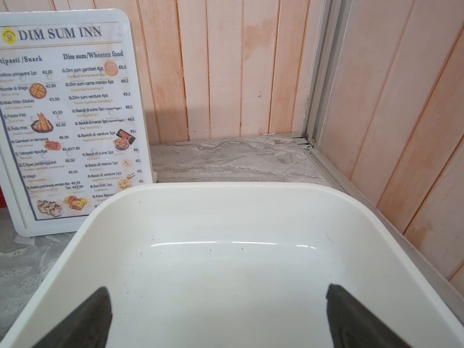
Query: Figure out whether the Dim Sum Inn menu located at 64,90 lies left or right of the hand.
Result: Left
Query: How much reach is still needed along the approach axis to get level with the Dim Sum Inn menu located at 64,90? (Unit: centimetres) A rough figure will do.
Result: Approx. 19cm
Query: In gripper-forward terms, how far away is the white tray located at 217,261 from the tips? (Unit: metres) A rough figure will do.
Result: Approx. 0.11m
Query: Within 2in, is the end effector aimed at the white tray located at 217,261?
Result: No
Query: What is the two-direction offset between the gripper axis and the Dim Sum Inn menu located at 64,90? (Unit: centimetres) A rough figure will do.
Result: Left 17cm; up 6cm
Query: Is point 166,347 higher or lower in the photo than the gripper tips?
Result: Lower
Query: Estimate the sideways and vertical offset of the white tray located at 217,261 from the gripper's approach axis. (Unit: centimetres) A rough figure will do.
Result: Left 1cm; down 9cm
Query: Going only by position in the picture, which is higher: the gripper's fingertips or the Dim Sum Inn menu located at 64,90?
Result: The Dim Sum Inn menu located at 64,90
